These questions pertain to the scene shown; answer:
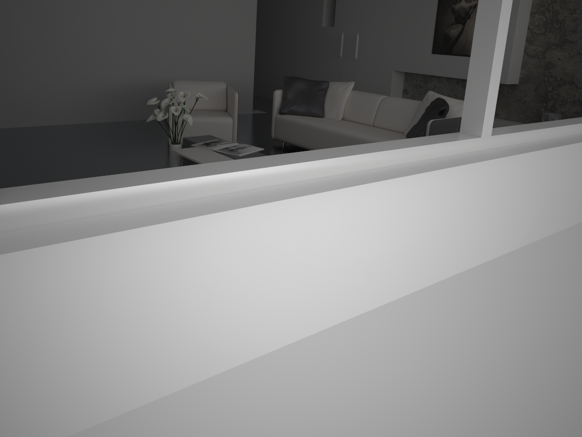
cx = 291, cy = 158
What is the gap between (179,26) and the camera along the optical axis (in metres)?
7.20

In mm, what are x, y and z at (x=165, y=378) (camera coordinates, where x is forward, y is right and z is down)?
(1830, -460, 805)

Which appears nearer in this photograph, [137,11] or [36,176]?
[36,176]

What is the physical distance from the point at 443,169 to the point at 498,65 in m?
0.67

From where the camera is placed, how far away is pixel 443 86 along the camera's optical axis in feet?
24.1

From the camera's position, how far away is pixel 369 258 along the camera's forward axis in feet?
7.93

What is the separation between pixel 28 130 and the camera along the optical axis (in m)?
6.06

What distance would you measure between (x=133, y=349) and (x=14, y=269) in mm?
517

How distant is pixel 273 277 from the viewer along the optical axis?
2052 millimetres

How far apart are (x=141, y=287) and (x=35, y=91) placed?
5428 millimetres

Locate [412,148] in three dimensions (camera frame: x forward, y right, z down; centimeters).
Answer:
(191, 47, -4)

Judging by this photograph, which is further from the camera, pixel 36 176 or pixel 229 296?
pixel 36 176

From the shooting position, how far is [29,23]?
603 cm

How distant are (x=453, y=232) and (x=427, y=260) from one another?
246 mm

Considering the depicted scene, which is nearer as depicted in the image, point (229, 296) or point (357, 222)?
point (229, 296)

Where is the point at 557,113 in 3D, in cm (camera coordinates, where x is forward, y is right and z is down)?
(611, 325, -55)

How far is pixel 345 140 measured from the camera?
5.19m

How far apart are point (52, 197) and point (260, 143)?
500 cm

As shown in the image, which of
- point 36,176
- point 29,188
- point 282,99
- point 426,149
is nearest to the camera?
point 29,188

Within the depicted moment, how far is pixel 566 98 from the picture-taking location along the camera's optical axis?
600 centimetres

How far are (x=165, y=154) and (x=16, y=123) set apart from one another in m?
2.26

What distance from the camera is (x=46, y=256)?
147 centimetres

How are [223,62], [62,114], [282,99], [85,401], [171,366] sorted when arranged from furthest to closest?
[223,62] → [62,114] → [282,99] → [171,366] → [85,401]
